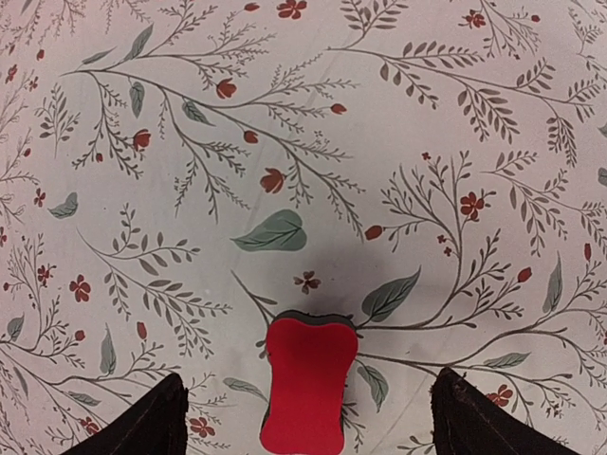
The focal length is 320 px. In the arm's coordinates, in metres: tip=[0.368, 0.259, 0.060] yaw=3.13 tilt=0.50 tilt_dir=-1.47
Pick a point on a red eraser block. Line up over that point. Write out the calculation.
Red eraser block: pixel (313, 350)
Going straight down, the gripper lands at: (313, 358)
Gap right in the image ≈ 0.000 m
Gap up in the image ≈ 0.003 m
Image right, in the arm's axes = (cos(yaw), sin(yaw)) = (cos(3.13), sin(3.13)) = (-1.000, 0.012)
Image up, in the arm's axes = (-sin(yaw), cos(yaw)) = (-0.012, -1.000)
Move = gap right × image right + gap up × image up = 0.000 × (-1.000, 0.012) + 0.003 × (-0.012, -1.000) = (0.000, -0.003) m
Target = tip + move = (0.368, 0.259) + (0.000, -0.003) = (0.368, 0.256) m
Length of the move = √(0.000² + (-0.003)²) = 0.003 m
Lined up before the move (within 0.02 m)? 0.003 < 0.02, so yes
